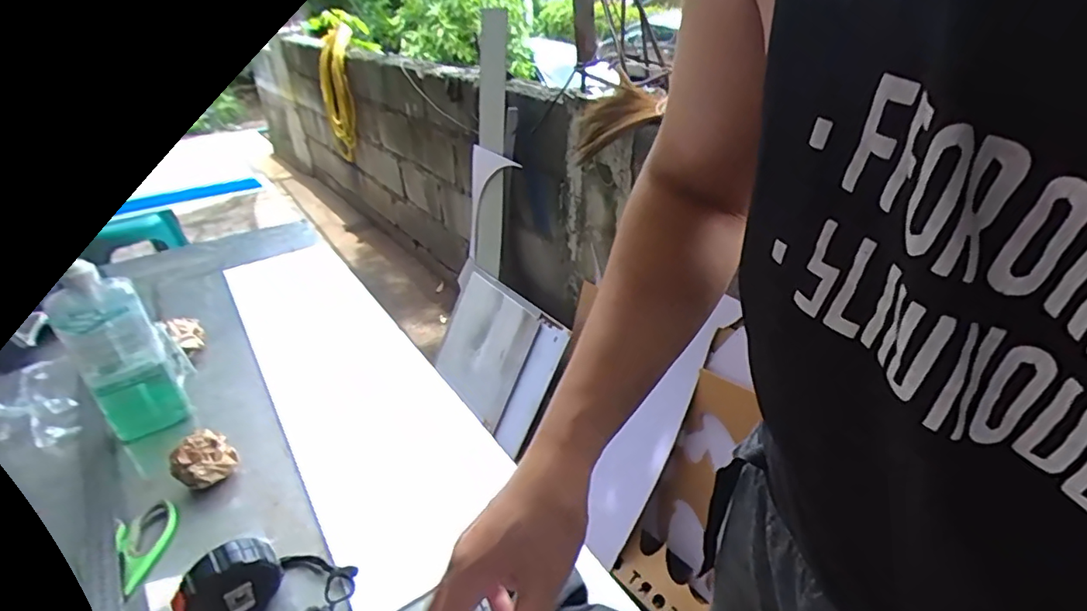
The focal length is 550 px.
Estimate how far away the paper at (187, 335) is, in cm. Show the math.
Endpoints: (167, 330), (204, 330)
True size ≈ 6.1 cm
Size in the image = 204 - 167 = 37 px
Depth = focal length · true size / size in the image = 550 · 6.1 / 37 = 90.7 cm
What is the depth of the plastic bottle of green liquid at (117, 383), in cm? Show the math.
Endpoints: (62, 291), (166, 467)
True size ≈ 26.7 cm
Size in the image = √((166 - 62)² + (467 - 291)²) = 204 px
Depth = focal length · true size / size in the image = 550 · 26.7 / 204 = 72.0 cm
